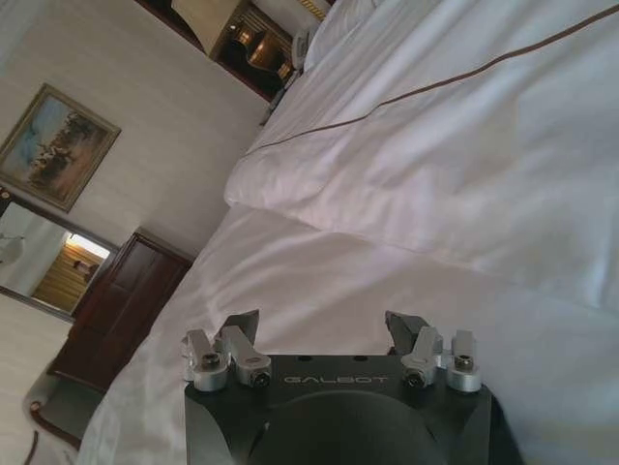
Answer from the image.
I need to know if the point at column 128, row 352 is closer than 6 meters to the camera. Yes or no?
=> Yes
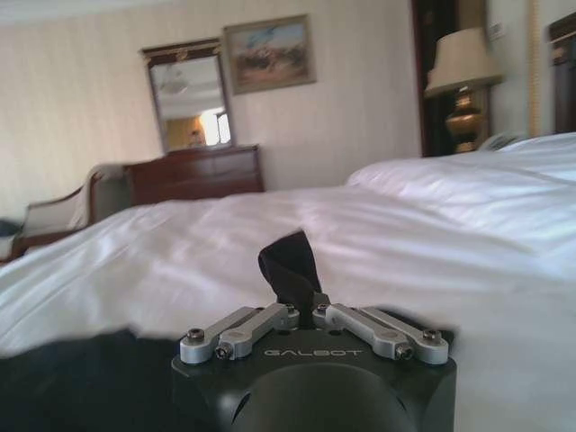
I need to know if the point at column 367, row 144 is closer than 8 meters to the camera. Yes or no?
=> Yes
